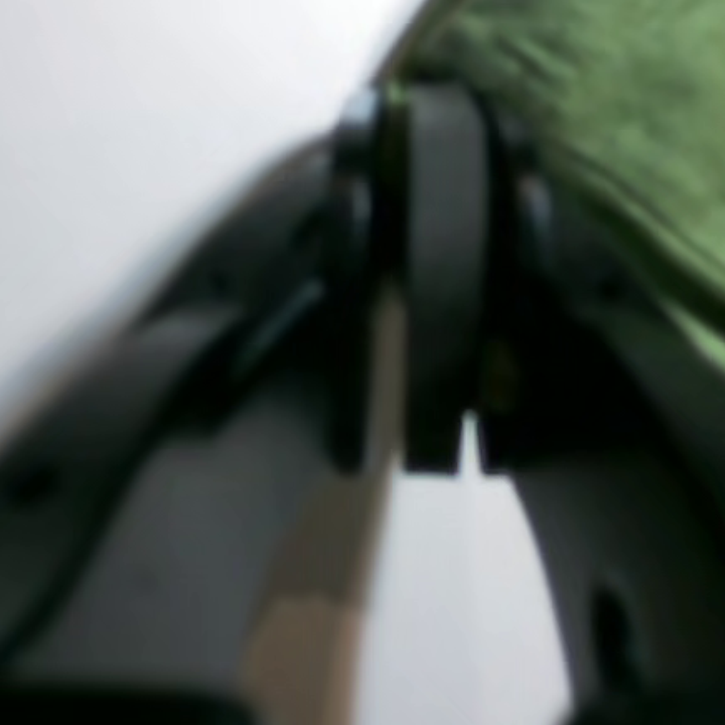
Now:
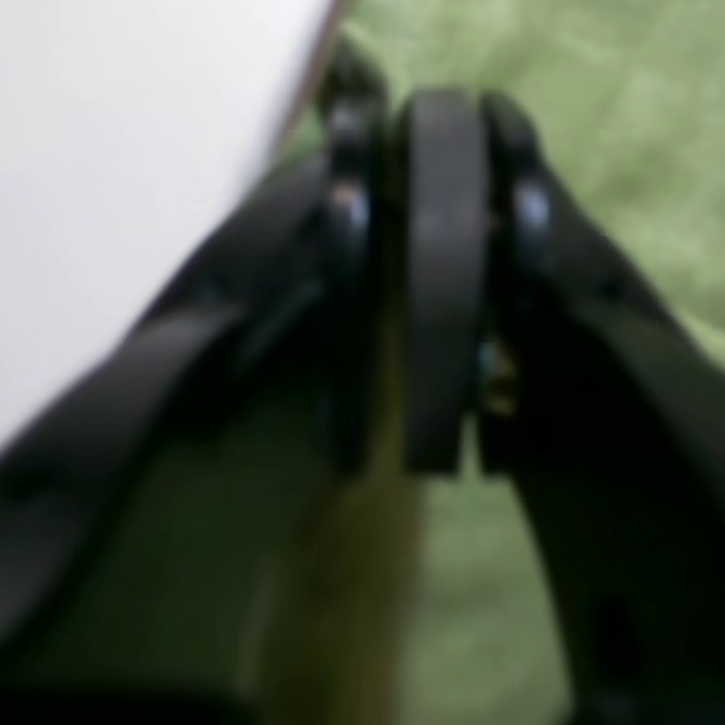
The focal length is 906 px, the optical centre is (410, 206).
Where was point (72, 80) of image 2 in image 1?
out of view
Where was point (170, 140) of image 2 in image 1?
out of view
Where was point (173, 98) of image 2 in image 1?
out of view
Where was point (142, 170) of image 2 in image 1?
out of view
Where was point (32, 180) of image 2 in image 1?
out of view
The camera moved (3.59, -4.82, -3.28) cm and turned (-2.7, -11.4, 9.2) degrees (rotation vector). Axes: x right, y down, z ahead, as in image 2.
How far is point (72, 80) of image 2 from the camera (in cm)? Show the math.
In image 1: out of view, so can't triangulate
Depth ≈ 14.7 cm
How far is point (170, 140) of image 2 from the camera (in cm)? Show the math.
In image 1: out of view, so can't triangulate
Depth ≈ 14.9 cm
